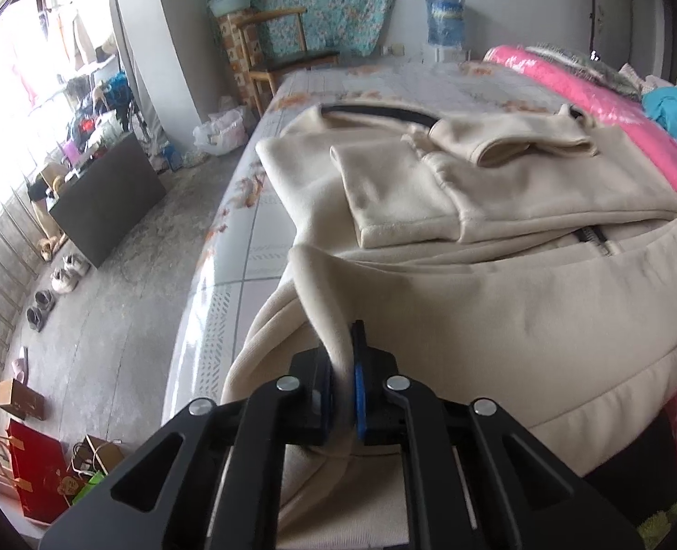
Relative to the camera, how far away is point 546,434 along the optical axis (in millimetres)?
92

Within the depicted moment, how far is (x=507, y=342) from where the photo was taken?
12.1 cm

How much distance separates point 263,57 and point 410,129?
1807mm

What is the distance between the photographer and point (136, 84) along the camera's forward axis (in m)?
1.088

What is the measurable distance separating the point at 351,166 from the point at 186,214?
1.121 meters

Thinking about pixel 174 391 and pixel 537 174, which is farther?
pixel 537 174

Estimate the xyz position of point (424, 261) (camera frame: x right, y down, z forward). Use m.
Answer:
(0.048, -0.007, 0.152)

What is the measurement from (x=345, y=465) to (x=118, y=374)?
0.952 meters

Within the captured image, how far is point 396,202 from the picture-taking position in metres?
0.171

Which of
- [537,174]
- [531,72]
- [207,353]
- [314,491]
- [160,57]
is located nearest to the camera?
[314,491]

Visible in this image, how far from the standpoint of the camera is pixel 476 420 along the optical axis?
6.3cm

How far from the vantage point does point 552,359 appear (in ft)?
0.362

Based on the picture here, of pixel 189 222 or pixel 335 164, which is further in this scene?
pixel 189 222

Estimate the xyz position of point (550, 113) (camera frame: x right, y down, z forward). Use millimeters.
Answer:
(347, -259, 304)

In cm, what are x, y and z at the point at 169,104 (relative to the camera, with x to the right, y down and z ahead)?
(-99.9, -97.6, 120.4)

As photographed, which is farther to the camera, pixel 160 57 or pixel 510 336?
pixel 160 57

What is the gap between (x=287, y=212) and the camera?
0.213 metres

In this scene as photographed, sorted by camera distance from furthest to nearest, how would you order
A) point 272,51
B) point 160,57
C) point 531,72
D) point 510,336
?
point 272,51
point 160,57
point 531,72
point 510,336

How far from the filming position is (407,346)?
0.416 ft

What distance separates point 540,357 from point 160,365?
868mm

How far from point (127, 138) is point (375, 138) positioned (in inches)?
50.53

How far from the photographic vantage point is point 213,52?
1.253 m

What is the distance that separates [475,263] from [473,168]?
89 millimetres
